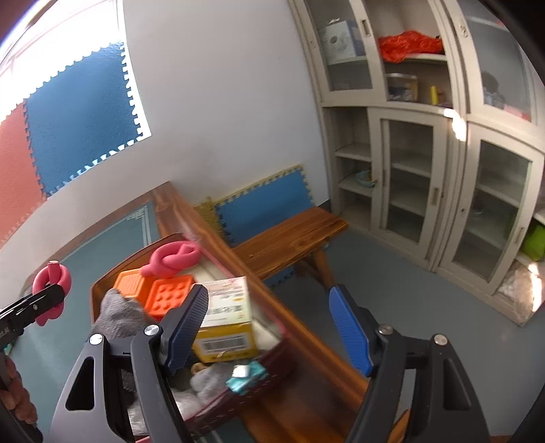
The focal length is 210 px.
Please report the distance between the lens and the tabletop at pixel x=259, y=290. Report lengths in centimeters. 25.1cm
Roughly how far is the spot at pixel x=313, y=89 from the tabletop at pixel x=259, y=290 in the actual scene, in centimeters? 125.1cm
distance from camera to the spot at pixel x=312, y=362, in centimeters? 16.5cm
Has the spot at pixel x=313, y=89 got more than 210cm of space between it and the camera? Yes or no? no
